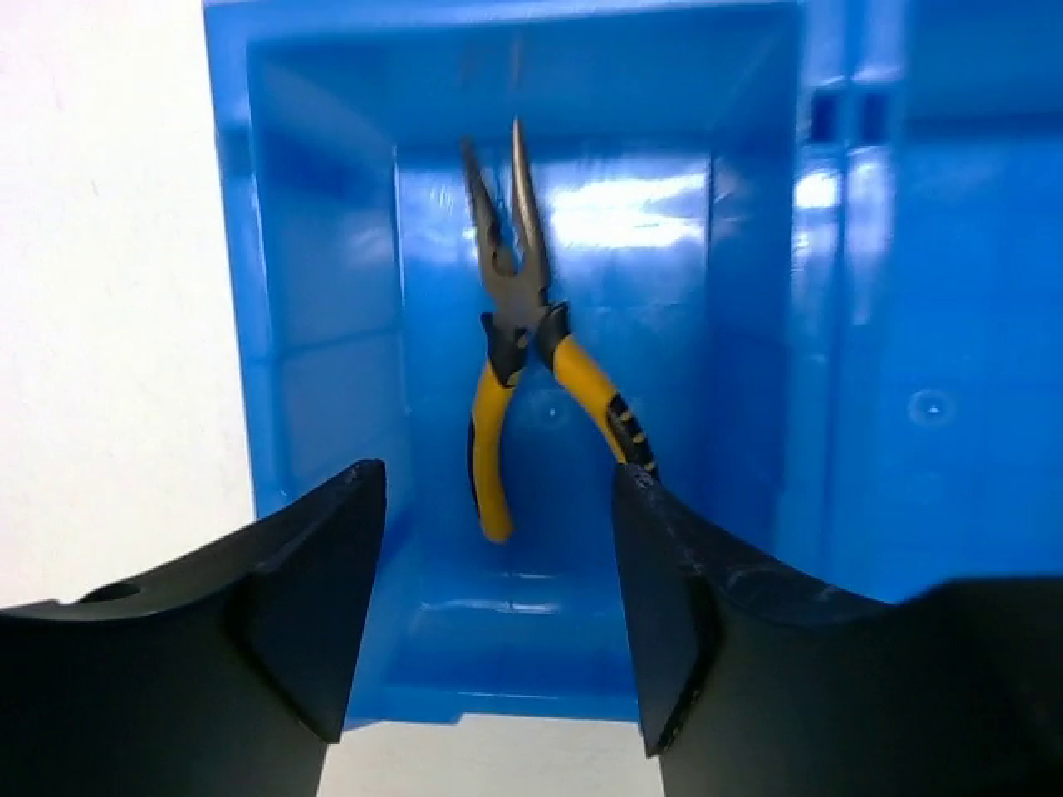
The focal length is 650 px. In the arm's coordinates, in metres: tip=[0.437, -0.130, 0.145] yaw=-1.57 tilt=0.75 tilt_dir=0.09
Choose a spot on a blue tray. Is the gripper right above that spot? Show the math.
Blue tray: pixel (799, 198)
Going straight down, the gripper lands at: (534, 402)
Gap right in the image: about 0.069 m
Gap up in the image: about 0.064 m
Image right, in the arm's axes = (cos(yaw), sin(yaw)) = (cos(-1.57), sin(-1.57)) = (0.001, -1.000)
Image up, in the arm's axes = (-sin(yaw), cos(yaw)) = (1.000, 0.001)
Move = gap right * image right + gap up * image up = 0.069 * (0.001, -1.000) + 0.064 * (1.000, 0.001) = (0.064, -0.069) m
New position = tip + move = (0.437, -0.130) + (0.064, -0.069) = (0.501, -0.199) m
Distance to move = sqrt(0.064^2 + (-0.069)^2) = 0.094 m
Lined up (within 0.02 m)? 0.094 >= 0.02, so no
